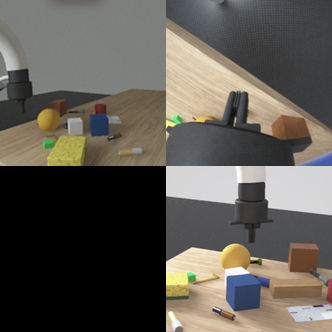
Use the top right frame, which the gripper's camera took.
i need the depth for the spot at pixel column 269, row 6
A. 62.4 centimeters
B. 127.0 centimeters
A. 62.4 centimeters
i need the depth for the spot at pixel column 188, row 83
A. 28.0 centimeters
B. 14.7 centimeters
B. 14.7 centimeters
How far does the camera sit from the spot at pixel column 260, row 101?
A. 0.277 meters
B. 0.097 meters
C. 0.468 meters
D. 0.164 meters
D. 0.164 meters
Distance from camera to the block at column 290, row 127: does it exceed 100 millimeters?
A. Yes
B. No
A. Yes
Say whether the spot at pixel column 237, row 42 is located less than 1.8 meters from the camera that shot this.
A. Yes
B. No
A. Yes
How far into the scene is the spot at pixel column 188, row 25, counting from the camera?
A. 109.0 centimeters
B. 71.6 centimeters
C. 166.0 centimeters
B. 71.6 centimeters
